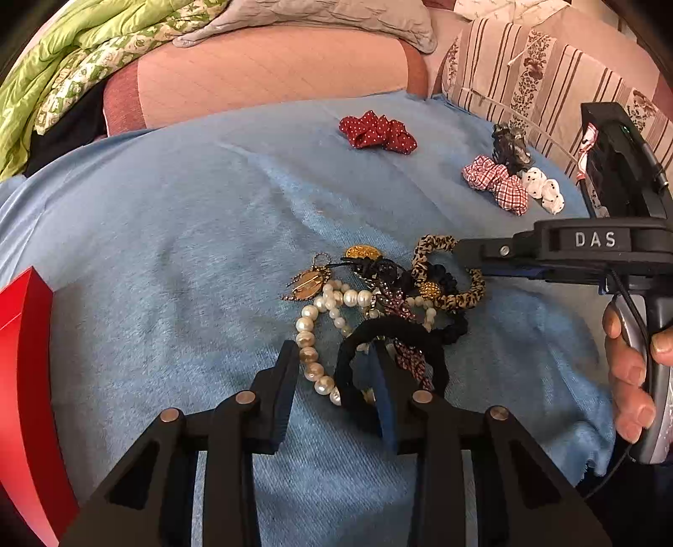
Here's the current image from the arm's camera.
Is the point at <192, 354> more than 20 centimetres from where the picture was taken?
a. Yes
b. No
b
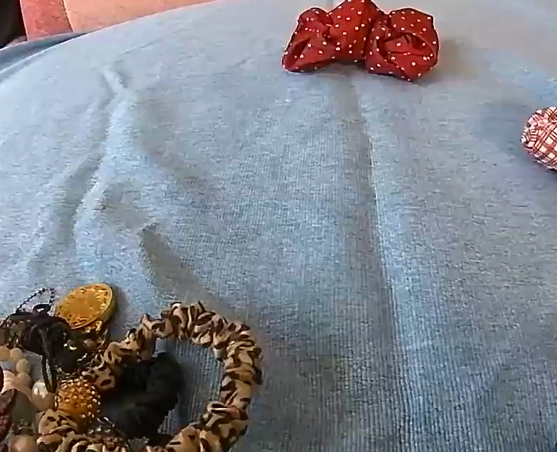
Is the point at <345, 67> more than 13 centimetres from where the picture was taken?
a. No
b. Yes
b
